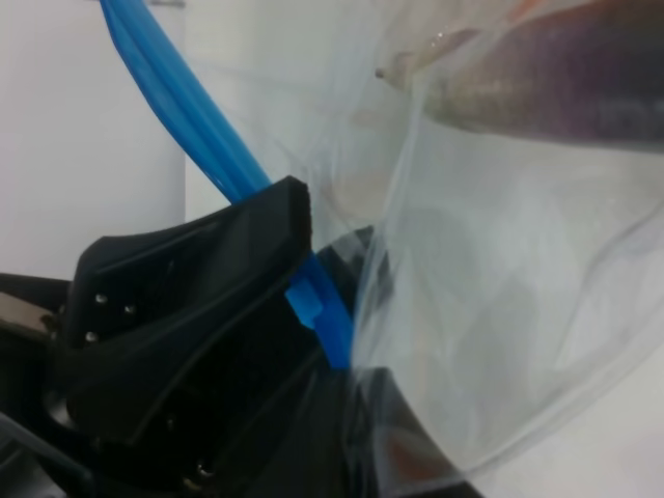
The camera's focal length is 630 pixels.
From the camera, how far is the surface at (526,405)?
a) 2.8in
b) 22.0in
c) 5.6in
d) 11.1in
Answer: d
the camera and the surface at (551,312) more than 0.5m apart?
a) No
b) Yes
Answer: a
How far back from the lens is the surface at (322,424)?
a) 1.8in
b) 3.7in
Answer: b
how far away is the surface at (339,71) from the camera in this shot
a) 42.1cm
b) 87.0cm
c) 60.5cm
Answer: a
